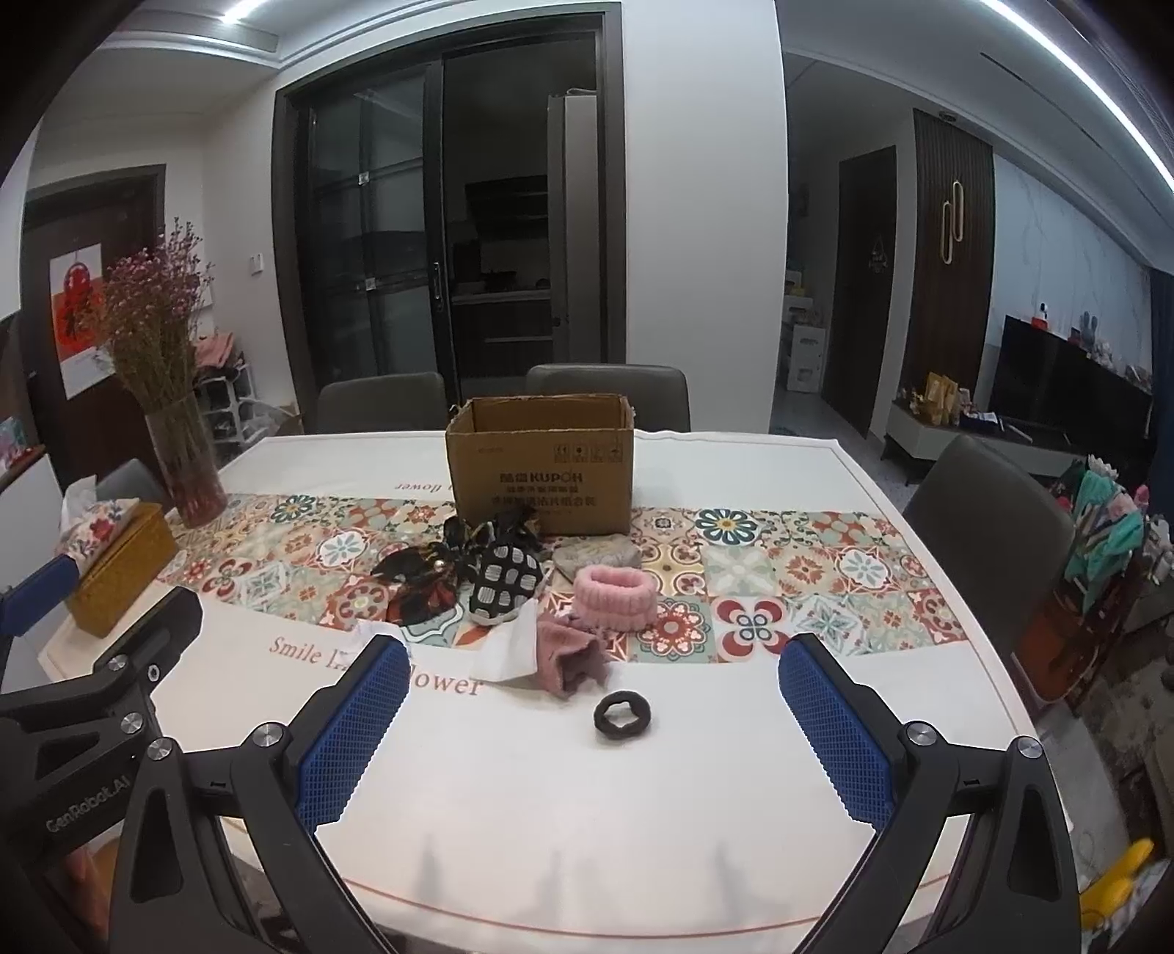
For my lab report, what is the width of the cardboard box at (x=556, y=455)?
(A) 3.6cm
(B) 6.7cm
(C) 22.7cm
(D) 12.3cm
(C) 22.7cm
Between the black scrunchie at (x=642, y=710) and the cardboard box at (x=556, y=455), which is at greater depth?
(A) the cardboard box
(B) the black scrunchie
(A) the cardboard box
Next, the distance between the black scrunchie at (x=642, y=710) and the cardboard box at (x=556, y=455).
(A) 57.6cm
(B) 30.9cm
(B) 30.9cm
